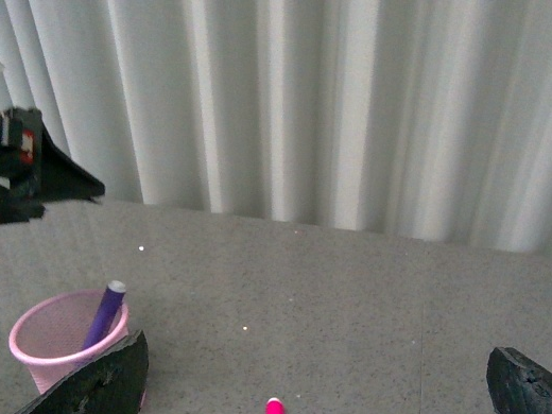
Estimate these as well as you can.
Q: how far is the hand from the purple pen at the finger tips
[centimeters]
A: ~28.5 cm
